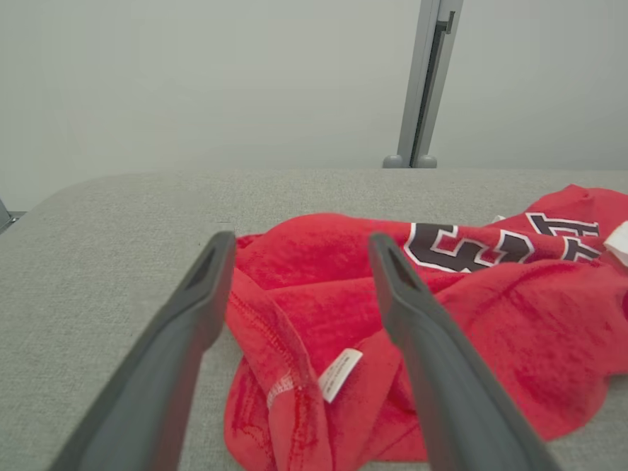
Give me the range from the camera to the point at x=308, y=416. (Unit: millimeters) 153
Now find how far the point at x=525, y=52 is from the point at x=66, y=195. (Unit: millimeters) 729
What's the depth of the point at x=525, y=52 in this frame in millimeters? 569
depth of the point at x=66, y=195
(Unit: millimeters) 403
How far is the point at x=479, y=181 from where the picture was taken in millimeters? 389
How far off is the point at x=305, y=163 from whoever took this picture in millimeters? 722
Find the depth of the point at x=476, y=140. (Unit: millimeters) 676
